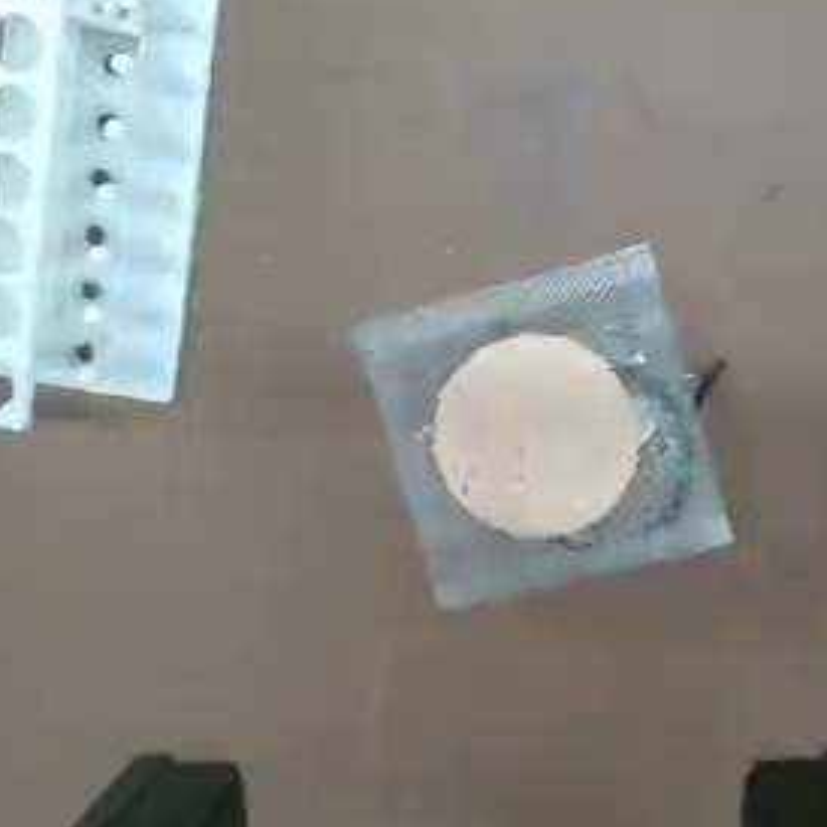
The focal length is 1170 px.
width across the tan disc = 8 cm
